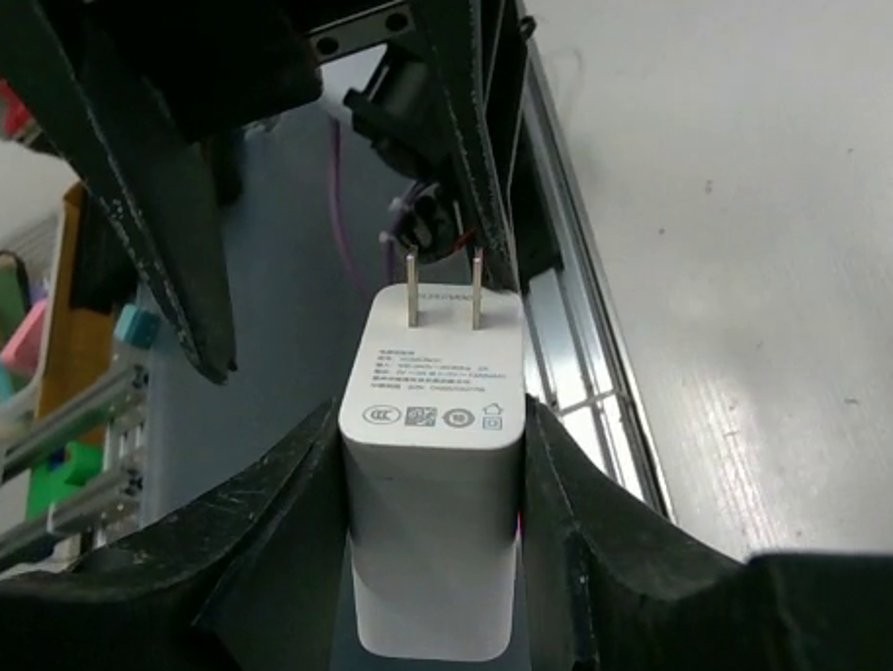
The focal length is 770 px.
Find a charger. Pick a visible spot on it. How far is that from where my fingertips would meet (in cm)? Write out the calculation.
Where the fingertips would meet: pixel (435, 412), depth ~ 14.9 cm
Charger: pixel (432, 413), depth ~ 12.7 cm
Ahead = object depth - fingertip depth = 12.7 - 14.9 = -2.2 cm
Right of the fingertips ~ 0.0 cm
Down from the fingertips ~ -0.3 cm
Total distance = sqrt(ahead**2 + right**2 + down**2) = sqrt((-2.2)**2 + 0.0**2 + (-0.3)**2) = 2.2 cm
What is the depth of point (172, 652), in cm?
5.9
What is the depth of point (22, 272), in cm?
130.8
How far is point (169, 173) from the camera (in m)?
0.183
